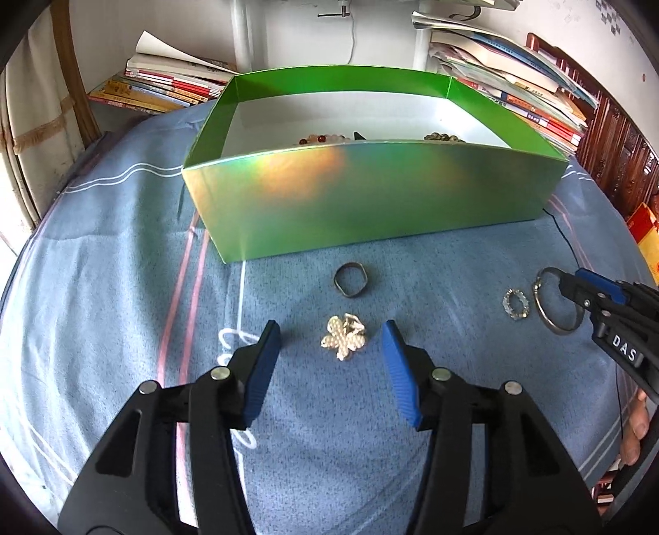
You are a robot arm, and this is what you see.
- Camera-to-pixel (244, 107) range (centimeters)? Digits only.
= 24.2
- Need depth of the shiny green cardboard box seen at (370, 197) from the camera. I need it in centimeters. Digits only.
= 13.2
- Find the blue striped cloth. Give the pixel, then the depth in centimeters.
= (123, 268), 15.1 centimeters
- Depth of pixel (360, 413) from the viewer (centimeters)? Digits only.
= 10.6
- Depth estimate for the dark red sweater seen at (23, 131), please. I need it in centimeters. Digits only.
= not in view
